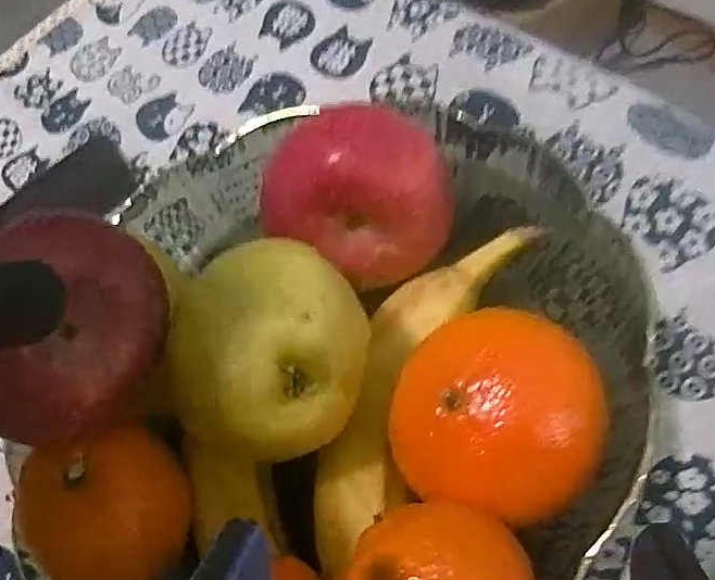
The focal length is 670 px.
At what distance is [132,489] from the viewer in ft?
0.64

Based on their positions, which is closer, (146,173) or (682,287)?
(682,287)

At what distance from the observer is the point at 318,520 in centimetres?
20.3

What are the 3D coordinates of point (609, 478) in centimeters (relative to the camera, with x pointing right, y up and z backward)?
(6.8, -5.1, -16.7)

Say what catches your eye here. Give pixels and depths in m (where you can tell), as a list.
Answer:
- dark red apple (64, 327)
- patterned bowl (624, 305): 0.196 m
- green pear (271, 349): 0.172 m
- bright red apple (358, 197): 0.229 m
- black phone (75, 180): 0.370 m
- banana (390, 370)

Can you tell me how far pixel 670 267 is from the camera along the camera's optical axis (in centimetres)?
24.2

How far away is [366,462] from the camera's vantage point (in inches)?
8.13

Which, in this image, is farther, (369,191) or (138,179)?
(138,179)

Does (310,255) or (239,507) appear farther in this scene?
(239,507)

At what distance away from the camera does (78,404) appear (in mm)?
175

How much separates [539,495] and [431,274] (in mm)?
100

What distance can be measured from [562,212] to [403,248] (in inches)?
2.28

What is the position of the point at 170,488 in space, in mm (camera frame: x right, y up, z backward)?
(-62, -63, -206)

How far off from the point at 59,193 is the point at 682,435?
346mm

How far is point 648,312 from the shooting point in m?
0.19

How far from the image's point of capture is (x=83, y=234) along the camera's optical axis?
18.2cm

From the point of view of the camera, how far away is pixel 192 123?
0.38 m

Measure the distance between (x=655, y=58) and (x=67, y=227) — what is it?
82.5 centimetres
